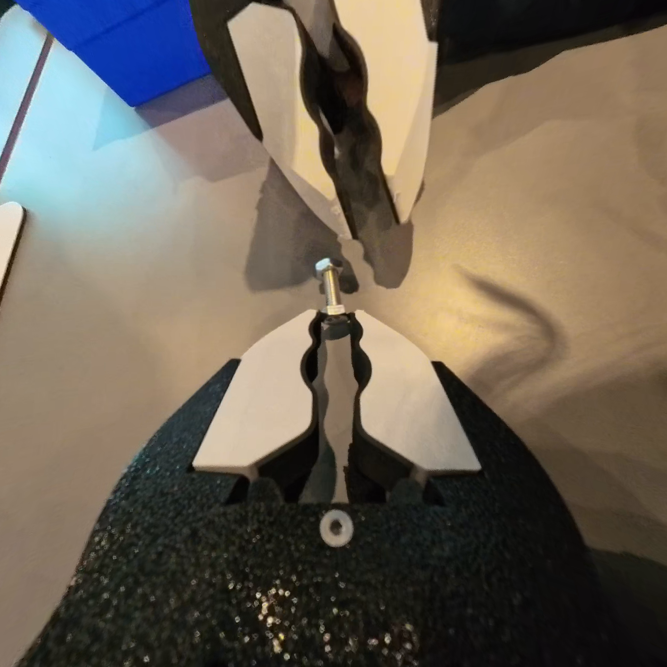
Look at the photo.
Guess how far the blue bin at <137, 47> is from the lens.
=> Approx. 9.0 inches.
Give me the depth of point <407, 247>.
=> Approx. 6.1 inches.
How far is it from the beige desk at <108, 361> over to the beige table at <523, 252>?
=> Approx. 10.1 inches.
